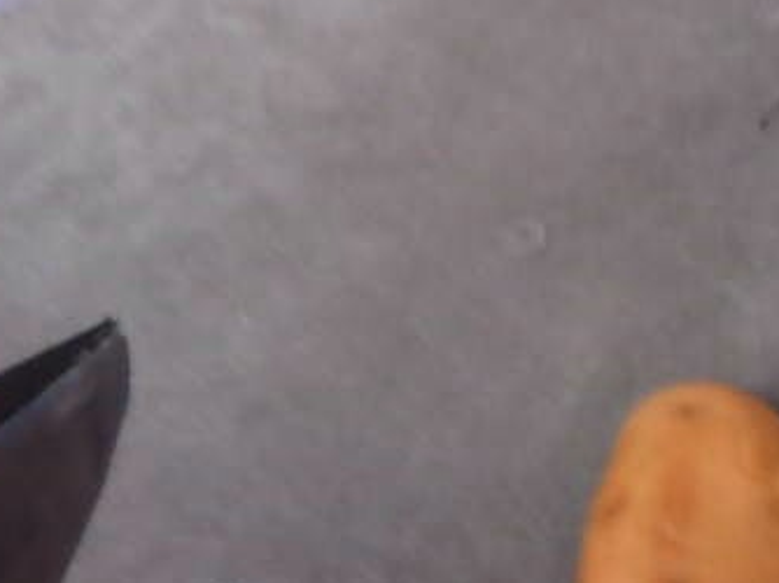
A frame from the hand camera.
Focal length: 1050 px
The separation between the fingertips and the potato at (712,546) measures fourteen centimetres.
